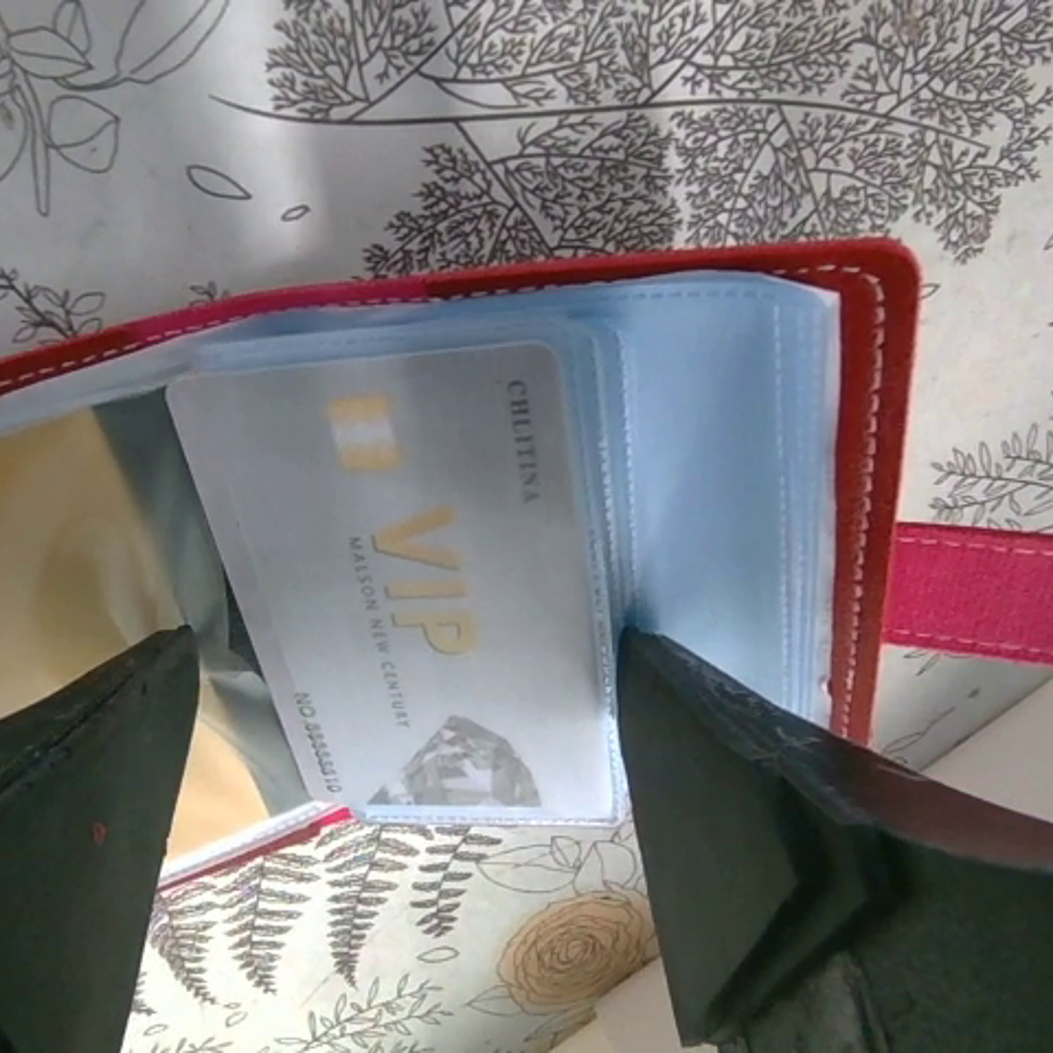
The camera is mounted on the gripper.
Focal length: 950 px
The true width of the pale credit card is 0.054m.
